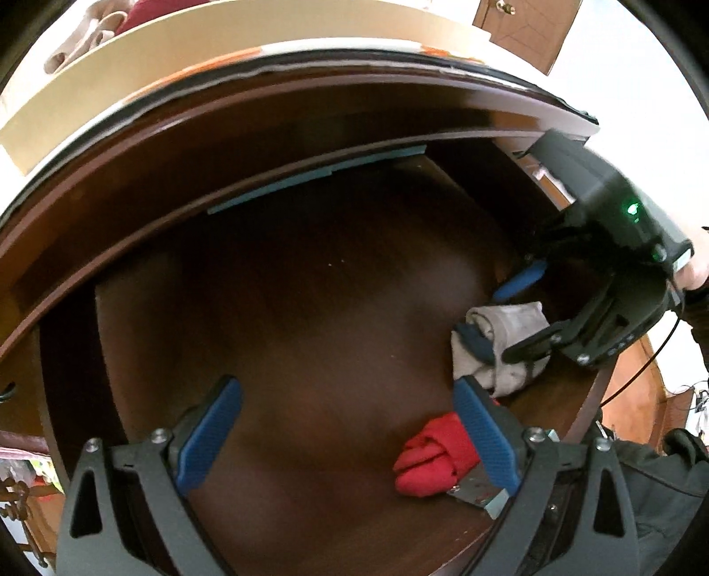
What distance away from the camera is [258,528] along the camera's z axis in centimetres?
11.1

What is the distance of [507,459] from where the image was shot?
56 millimetres

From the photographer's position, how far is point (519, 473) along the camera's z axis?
5.0 centimetres

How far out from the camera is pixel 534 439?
2.32 inches

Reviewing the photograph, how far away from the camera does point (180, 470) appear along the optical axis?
0.175 ft

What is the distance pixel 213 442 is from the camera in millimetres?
78

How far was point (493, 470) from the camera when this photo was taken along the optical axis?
0.064 meters

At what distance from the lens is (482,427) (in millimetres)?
78
